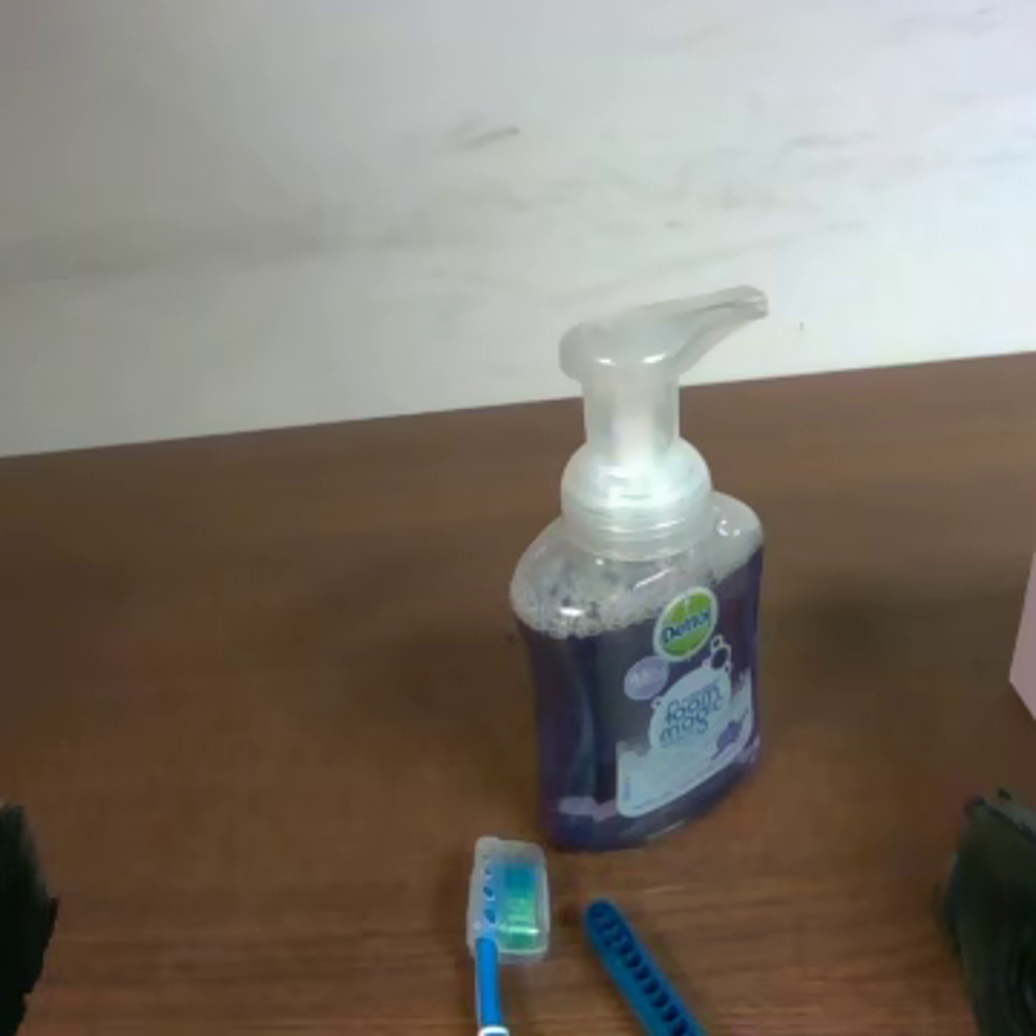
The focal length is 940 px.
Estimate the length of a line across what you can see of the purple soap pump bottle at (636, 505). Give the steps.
Real size ≈ 16.8 cm
Endpoints: (632, 845), (639, 310)
Size in pixels = sqrt((639 - 632)^2 + (845 - 310)^2) = 535 px
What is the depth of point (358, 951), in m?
0.28
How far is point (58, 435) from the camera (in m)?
0.67
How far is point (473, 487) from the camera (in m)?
0.54
